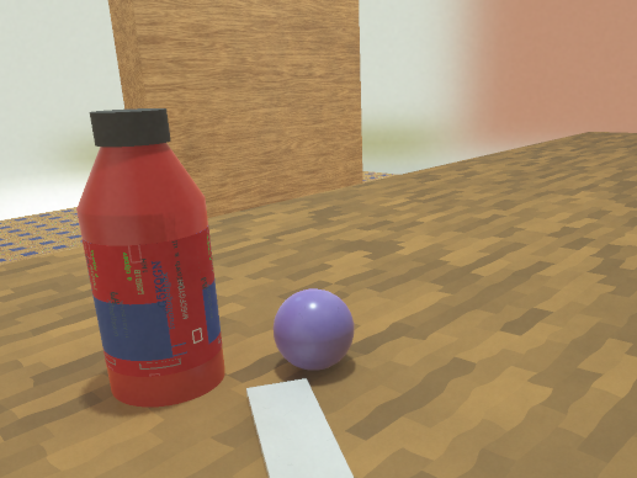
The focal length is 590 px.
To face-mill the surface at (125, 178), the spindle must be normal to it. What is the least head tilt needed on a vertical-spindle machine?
61 degrees.
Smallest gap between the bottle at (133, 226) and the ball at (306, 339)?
25 mm.
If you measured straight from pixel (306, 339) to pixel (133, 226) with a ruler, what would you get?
88 mm.
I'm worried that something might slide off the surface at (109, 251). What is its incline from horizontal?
90 degrees.
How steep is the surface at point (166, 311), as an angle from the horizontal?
90 degrees.
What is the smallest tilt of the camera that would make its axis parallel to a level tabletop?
15 degrees.
